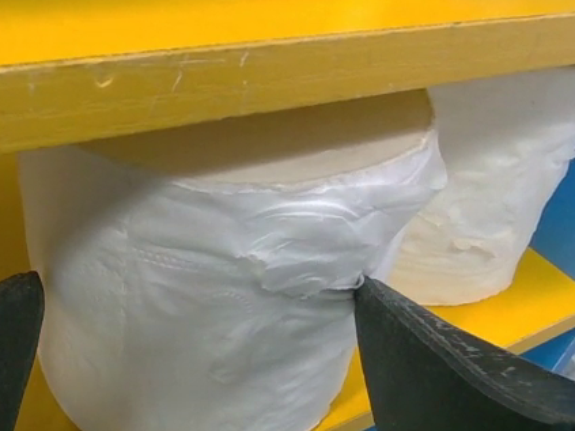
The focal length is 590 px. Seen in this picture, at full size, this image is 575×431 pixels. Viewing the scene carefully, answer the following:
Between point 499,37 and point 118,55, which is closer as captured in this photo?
point 118,55

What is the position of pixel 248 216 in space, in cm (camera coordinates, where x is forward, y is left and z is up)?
(11.2, 0.8, 0.0)

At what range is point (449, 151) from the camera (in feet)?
0.658

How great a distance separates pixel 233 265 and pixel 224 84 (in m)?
0.043

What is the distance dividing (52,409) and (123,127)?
0.129m

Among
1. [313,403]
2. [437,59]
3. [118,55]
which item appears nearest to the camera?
[118,55]

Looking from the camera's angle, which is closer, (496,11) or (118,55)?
(118,55)

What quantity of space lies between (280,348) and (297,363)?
0.033ft

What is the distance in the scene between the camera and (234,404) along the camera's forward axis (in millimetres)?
150

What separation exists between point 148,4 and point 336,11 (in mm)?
32

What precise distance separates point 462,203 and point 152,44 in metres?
0.156

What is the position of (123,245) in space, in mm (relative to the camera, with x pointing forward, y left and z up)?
(117, 34, -6)

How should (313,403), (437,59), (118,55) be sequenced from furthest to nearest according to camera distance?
(313,403) → (437,59) → (118,55)

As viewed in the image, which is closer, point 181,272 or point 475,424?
point 475,424

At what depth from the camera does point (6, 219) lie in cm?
23.7

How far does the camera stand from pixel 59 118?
7.3cm

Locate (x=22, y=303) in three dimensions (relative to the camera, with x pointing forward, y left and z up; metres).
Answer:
(0.127, 0.060, -0.020)

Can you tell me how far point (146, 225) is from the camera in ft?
0.368

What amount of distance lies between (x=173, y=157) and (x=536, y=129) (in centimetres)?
13.5

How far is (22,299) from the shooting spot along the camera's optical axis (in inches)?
5.00

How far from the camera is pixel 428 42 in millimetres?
106

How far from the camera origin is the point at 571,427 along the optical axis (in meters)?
0.065

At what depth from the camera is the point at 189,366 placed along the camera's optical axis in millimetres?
137
